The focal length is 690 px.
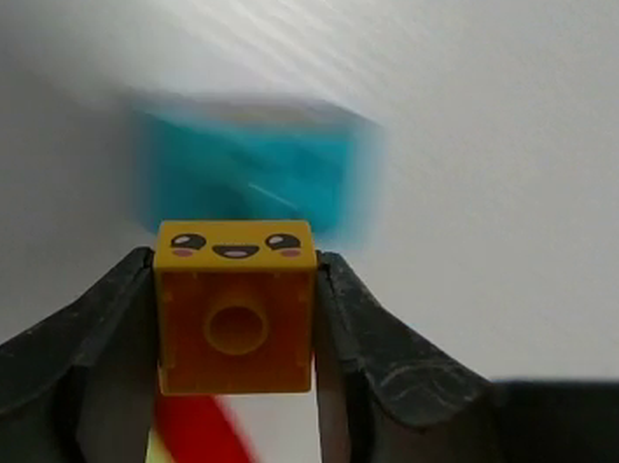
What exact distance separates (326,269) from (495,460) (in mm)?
88

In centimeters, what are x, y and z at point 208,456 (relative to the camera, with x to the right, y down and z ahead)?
(-3.1, 6.9, 21.2)

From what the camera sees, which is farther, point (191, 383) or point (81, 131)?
point (81, 131)

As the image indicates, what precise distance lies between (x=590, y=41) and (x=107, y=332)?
0.662ft

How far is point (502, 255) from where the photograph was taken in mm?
259

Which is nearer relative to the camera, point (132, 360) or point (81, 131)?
point (132, 360)

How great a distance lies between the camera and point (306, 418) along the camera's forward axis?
258mm

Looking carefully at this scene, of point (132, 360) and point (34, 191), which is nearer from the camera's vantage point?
point (132, 360)

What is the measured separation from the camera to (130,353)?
0.107m

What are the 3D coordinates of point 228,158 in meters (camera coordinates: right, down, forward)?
(-0.020, -0.018, 0.169)

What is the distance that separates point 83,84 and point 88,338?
0.371ft

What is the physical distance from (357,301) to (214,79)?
10.8cm

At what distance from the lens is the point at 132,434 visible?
0.111 metres

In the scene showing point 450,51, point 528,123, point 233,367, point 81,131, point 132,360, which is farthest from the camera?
point 528,123

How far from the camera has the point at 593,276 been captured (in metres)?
0.277

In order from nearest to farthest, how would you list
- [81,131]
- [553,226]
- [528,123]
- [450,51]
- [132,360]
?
[132,360] → [81,131] → [450,51] → [528,123] → [553,226]

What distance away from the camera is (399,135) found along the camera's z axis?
22.5 centimetres

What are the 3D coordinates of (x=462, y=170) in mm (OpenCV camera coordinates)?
(52, -21, 238)

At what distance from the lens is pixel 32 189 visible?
0.193 m

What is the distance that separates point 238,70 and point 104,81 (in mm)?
39

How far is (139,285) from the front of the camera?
4.64 inches

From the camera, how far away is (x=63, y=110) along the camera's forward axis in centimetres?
18.7

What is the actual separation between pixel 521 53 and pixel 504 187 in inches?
1.86
